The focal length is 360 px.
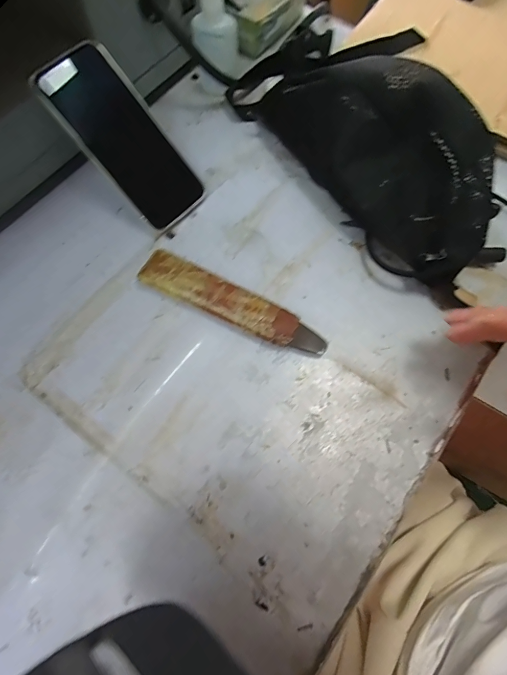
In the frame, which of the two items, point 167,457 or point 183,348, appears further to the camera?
point 183,348

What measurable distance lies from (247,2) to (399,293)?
41.4 centimetres

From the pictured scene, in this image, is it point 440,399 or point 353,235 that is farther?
point 353,235

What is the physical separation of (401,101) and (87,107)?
0.282 meters

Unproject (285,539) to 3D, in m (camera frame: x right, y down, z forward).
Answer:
(0.026, 0.160, 0.284)

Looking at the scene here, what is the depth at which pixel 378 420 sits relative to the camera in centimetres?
31.4

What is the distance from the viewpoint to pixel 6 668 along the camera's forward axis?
25.3cm

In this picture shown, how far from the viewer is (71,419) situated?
1.025 ft

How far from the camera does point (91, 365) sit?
327 millimetres

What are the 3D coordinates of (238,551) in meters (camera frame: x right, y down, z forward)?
(-0.012, 0.168, 0.281)

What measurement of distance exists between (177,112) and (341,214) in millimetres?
240

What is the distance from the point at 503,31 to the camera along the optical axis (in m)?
0.438

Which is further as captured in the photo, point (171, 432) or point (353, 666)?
point (353, 666)

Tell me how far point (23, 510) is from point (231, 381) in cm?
19.6

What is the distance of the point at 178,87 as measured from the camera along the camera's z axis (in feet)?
1.477

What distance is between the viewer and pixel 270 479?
299 millimetres

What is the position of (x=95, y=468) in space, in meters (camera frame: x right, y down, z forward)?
(-0.132, 0.109, 0.299)

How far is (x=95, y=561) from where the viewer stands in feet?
0.907

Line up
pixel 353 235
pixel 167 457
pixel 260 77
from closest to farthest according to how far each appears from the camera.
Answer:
pixel 167 457, pixel 353 235, pixel 260 77

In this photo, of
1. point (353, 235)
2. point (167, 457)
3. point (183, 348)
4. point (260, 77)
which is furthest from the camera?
point (260, 77)

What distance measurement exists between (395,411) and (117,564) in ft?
0.845

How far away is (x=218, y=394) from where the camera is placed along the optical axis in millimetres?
320

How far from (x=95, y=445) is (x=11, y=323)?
150 mm
